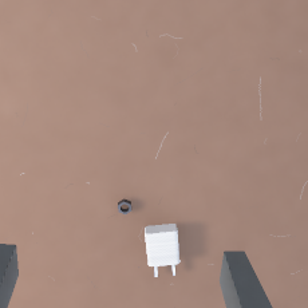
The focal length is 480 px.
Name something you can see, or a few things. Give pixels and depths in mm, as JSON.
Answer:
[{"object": "nut", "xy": [125, 202], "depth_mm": 467}, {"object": "plug", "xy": [162, 246], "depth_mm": 477}]

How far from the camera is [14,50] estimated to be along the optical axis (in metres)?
0.41

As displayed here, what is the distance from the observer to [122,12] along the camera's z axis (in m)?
0.40

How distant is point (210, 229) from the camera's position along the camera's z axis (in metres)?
0.49

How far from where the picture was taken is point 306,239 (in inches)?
19.66
